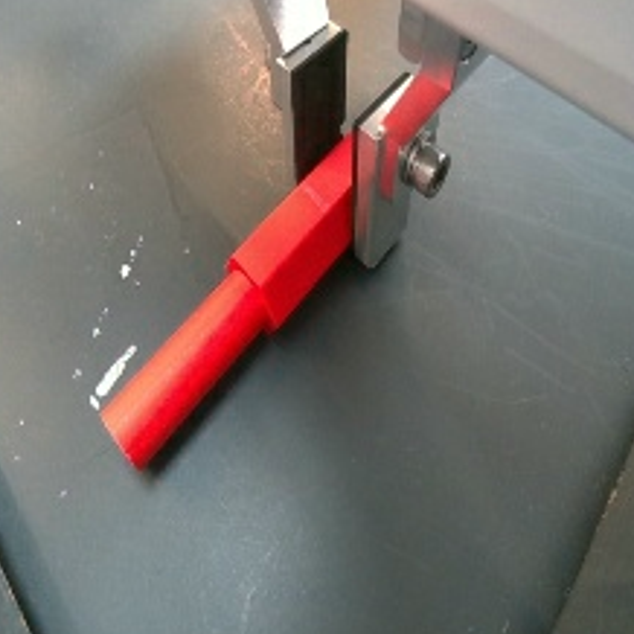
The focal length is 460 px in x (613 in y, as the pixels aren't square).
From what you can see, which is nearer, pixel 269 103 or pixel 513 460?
pixel 513 460

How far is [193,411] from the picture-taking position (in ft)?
0.423

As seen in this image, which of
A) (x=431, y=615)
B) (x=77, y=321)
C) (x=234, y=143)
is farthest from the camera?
(x=234, y=143)

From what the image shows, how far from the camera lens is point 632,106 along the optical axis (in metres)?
0.056

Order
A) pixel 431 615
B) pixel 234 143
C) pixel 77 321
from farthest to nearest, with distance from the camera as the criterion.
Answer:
pixel 234 143 → pixel 77 321 → pixel 431 615

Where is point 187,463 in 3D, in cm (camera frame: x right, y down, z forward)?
(-3.5, 3.0, 12.3)

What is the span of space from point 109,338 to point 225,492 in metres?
0.052

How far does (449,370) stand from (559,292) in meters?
0.043

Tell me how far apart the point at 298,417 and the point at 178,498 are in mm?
35

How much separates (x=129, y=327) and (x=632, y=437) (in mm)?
147

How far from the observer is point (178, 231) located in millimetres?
153

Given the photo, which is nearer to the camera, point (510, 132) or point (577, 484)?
point (577, 484)

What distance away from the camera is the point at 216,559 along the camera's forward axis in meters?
0.114

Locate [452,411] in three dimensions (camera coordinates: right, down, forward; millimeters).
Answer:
(38, 20, 128)

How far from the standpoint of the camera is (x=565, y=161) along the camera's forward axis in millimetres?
162

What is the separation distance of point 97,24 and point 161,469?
0.518 feet

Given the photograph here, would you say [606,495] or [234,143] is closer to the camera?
[606,495]

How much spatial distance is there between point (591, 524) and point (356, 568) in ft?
0.200

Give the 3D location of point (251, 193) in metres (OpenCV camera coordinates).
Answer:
(-0.023, -0.033, 0.159)

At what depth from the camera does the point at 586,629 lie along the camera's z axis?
0.320ft

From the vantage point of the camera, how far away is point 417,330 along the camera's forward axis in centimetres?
13.7

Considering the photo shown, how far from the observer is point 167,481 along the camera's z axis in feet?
0.399

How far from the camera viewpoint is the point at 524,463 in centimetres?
12.2
